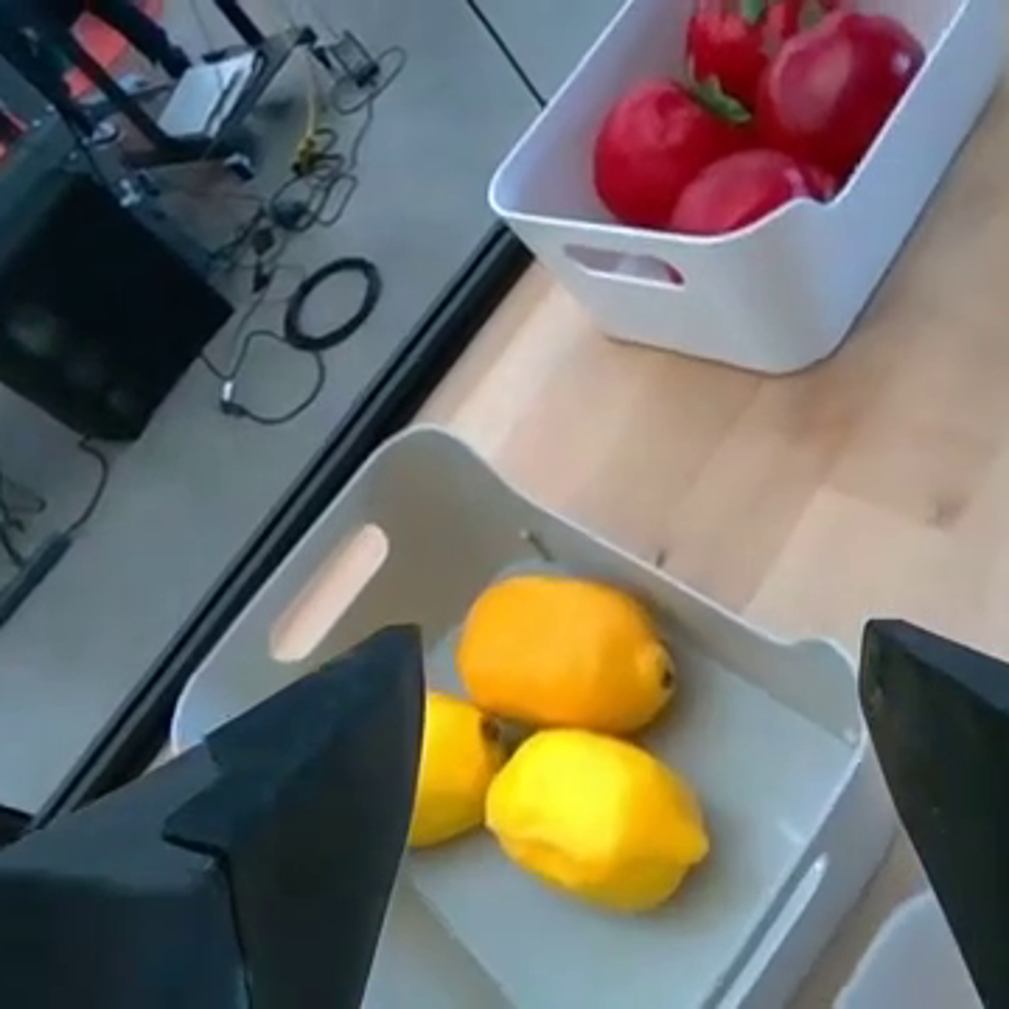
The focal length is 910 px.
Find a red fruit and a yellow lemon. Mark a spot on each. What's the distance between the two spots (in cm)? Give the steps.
Red fruit: at (671, 127), depth ≈ 36.1 cm
Yellow lemon: at (595, 822), depth ≈ 25.3 cm
Offset across the image ≈ 24.2 cm
Depth offset = 36.1 - 25.3 = 10.8 cm
Distance = √(offset across the image² + depth offset²) = √(24.2² + 10.8²) = 26.5 cm
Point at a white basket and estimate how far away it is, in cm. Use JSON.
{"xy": [758, 309], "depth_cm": 32.2}
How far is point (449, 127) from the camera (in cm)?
250.7
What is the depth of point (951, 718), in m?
0.085
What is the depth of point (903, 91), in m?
0.339
